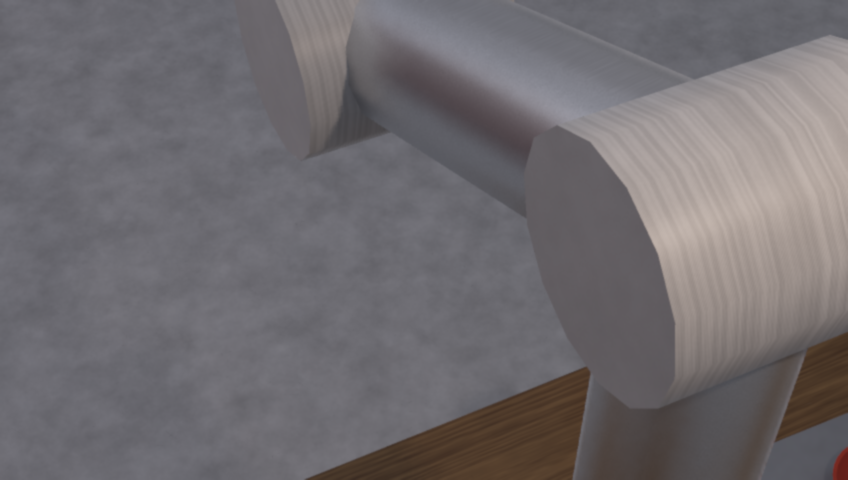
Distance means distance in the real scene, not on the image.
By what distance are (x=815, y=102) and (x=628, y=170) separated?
7.6cm

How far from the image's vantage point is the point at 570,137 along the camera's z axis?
0.493 meters

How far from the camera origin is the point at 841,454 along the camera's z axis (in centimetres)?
114.5

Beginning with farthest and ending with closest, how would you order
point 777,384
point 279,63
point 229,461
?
point 229,461
point 279,63
point 777,384

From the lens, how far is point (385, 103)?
66.3cm

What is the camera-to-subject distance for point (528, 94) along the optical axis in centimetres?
57.2

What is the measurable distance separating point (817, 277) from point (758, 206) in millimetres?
34

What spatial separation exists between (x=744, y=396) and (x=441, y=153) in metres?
0.176

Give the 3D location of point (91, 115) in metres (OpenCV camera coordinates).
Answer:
(-0.570, -0.213, 2.444)

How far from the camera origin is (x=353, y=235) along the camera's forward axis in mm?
2247

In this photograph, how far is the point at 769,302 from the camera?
1.567ft

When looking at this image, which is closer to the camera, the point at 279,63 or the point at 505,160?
the point at 505,160

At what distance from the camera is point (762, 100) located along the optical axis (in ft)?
1.617

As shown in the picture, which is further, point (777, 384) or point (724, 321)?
point (777, 384)

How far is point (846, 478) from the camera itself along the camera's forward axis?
1.150 meters

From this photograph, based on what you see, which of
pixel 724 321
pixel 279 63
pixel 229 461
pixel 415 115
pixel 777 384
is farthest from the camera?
pixel 229 461

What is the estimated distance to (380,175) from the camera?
2340 mm

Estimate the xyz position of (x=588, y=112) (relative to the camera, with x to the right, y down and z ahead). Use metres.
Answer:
(0.063, -0.049, 0.544)

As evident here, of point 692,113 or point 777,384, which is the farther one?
point 777,384

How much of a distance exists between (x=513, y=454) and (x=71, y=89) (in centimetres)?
154.6

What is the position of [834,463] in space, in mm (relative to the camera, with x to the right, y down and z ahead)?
(328, 179, 1140)

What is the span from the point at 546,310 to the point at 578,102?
1.601 meters
